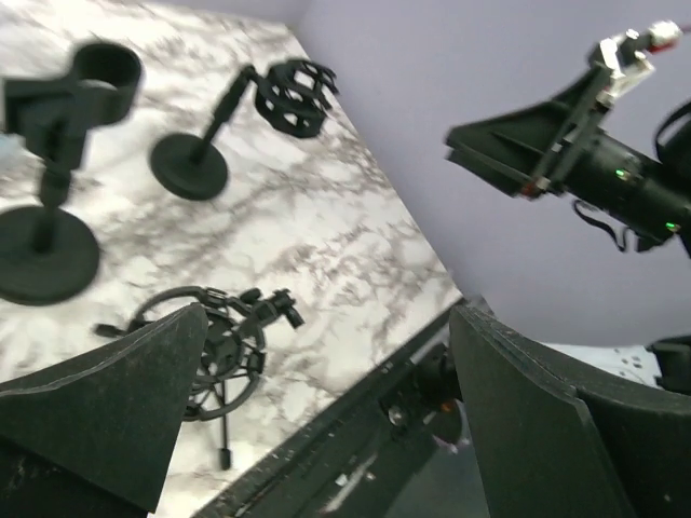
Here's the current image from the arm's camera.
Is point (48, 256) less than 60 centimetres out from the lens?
yep
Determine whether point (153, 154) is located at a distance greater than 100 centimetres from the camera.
nope
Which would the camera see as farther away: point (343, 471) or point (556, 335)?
point (556, 335)
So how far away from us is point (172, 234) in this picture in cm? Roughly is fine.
53
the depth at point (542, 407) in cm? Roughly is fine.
8
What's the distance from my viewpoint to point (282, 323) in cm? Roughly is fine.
57
